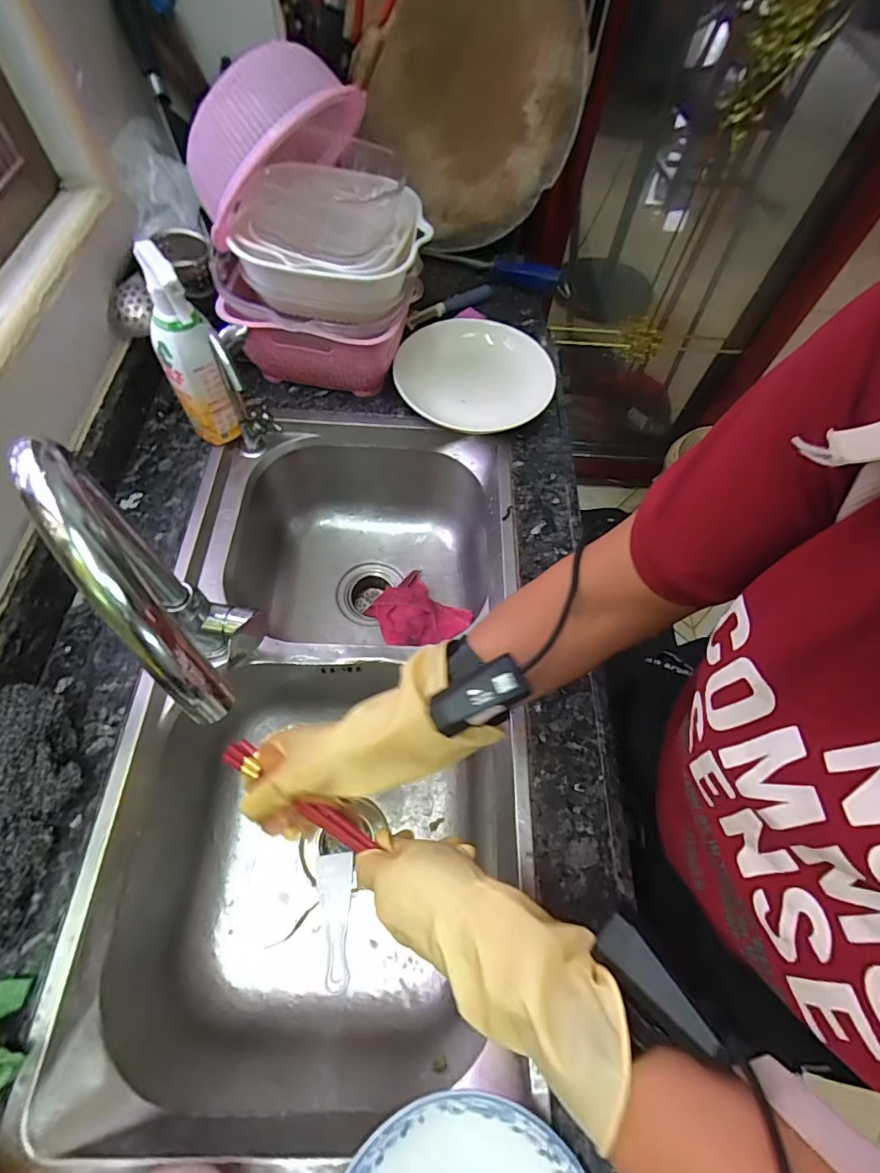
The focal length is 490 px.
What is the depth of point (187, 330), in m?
0.524
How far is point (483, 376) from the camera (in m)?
0.685
